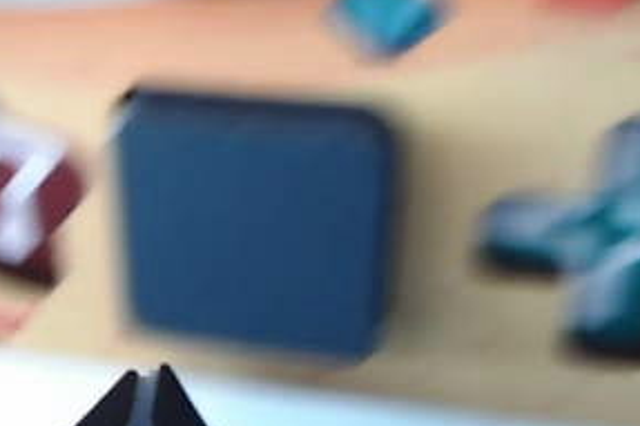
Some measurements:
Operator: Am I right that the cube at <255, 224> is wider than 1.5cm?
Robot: yes
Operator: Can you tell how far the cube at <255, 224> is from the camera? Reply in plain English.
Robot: Relative to the camera, the cube at <255, 224> sits at a depth of 12.6cm.
